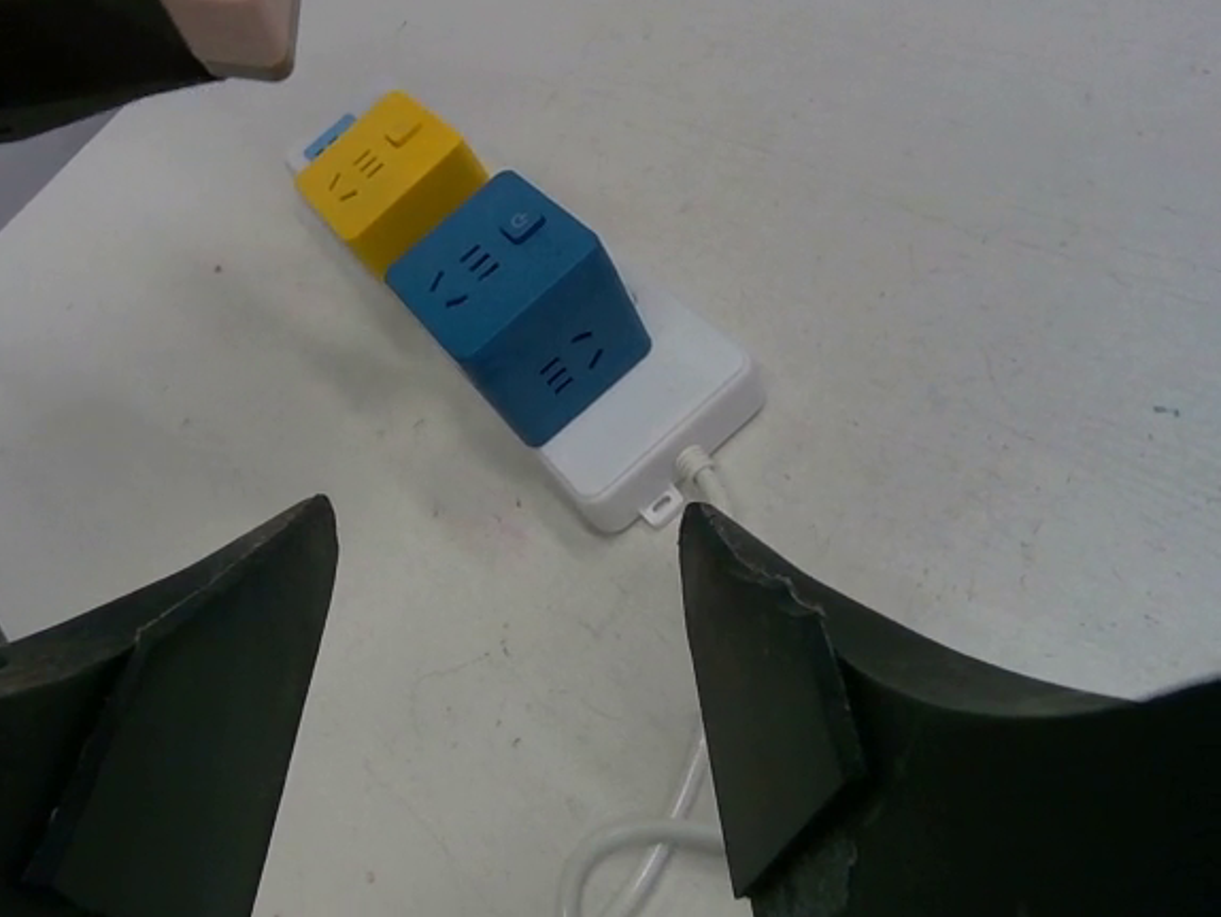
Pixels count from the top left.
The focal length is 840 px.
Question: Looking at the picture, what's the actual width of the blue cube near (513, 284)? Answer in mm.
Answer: 56 millimeters

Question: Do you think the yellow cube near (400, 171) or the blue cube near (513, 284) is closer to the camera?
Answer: The blue cube

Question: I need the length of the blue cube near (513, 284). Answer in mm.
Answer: 80 millimeters

